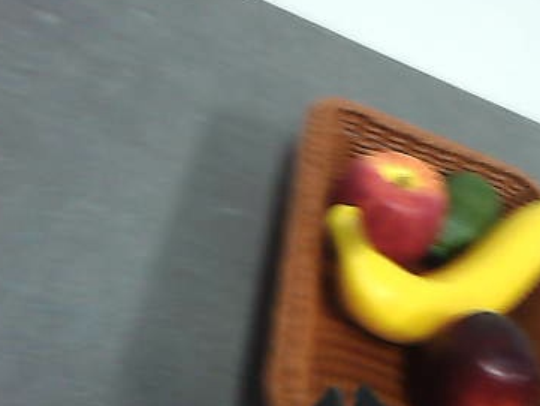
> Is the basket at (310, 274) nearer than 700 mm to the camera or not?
Yes.
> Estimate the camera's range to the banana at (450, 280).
380 mm.
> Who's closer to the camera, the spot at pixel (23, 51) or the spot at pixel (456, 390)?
The spot at pixel (456, 390).
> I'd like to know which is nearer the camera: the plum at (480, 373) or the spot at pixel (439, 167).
The plum at (480, 373).
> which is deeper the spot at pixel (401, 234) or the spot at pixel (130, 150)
The spot at pixel (130, 150).
